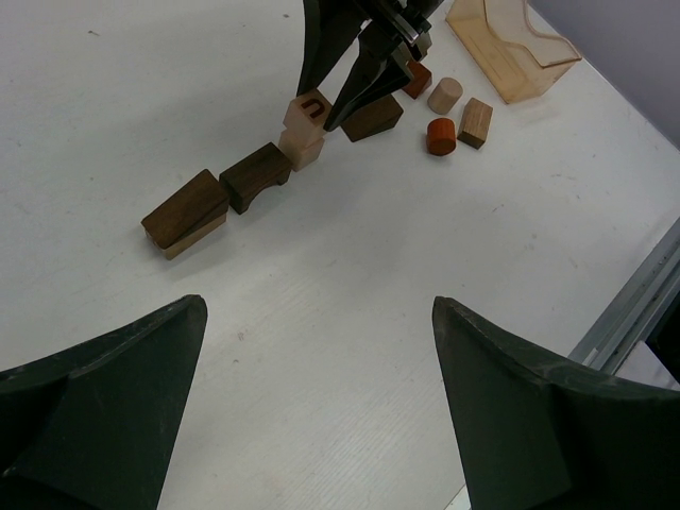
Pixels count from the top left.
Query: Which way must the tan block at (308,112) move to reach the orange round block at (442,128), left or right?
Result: right
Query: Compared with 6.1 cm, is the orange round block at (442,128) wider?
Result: no
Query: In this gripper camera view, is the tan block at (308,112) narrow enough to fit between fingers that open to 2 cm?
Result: no
